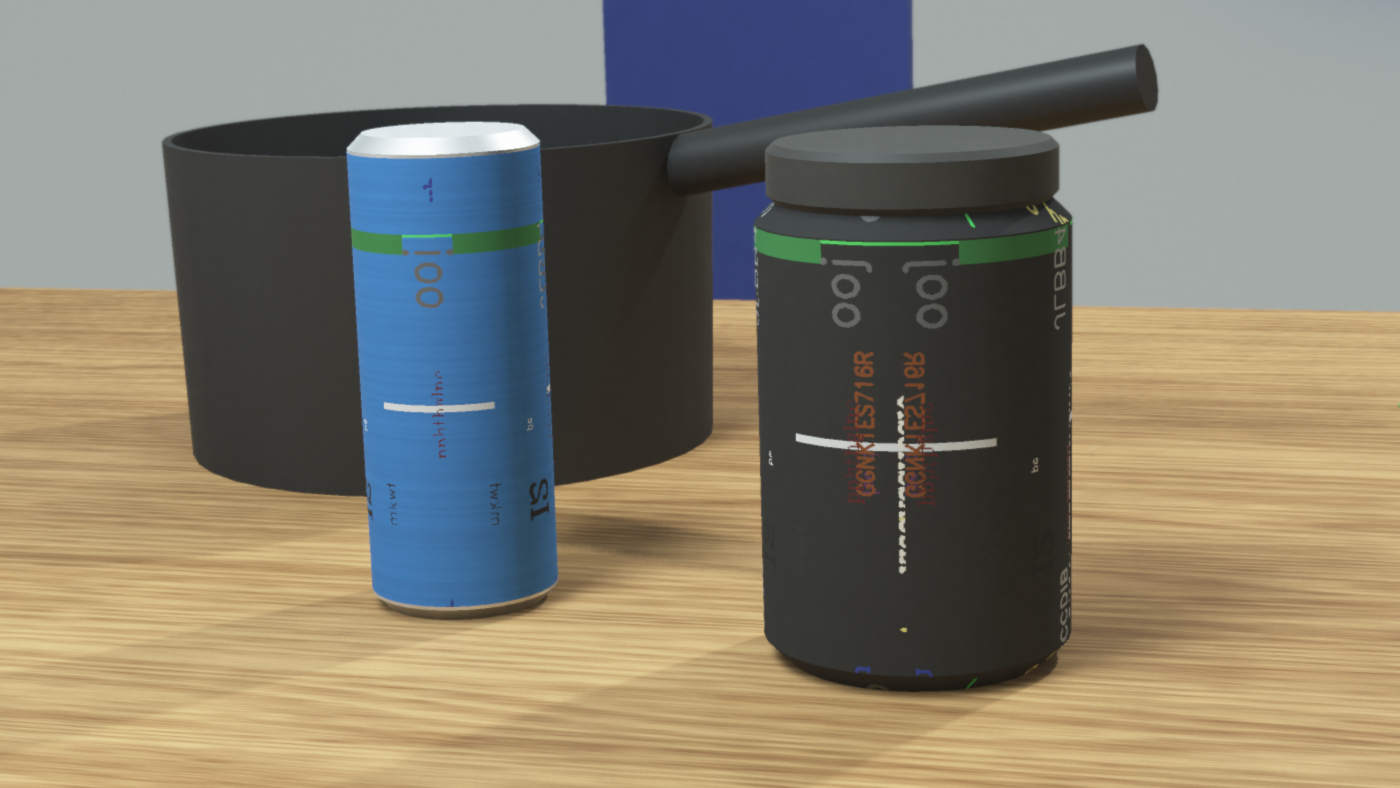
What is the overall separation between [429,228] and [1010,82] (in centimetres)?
22.2

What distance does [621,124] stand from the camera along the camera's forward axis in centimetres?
95.0

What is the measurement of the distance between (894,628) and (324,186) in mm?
292

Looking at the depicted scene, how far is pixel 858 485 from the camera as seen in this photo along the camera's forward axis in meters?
0.582

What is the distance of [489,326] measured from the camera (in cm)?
64.9

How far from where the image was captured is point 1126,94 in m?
0.751

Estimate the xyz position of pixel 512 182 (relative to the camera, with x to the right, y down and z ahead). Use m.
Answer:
(-0.051, -0.057, 0.647)

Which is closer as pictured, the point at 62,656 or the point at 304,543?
the point at 62,656

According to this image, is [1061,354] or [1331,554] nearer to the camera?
[1061,354]

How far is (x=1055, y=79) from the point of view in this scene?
76.1 centimetres

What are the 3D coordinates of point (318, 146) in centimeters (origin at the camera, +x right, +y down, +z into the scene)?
(-15.2, -9.9, 95.7)

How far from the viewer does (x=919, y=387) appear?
57.3 centimetres

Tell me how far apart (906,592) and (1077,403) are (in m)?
0.355

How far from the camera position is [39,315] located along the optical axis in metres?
1.200

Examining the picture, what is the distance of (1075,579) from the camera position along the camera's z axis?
688 mm

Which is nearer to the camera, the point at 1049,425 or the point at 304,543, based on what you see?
the point at 1049,425

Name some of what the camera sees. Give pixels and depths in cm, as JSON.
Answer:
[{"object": "can", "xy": [454, 367], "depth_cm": 64.8}]

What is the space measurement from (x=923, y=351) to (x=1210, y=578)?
0.523ft
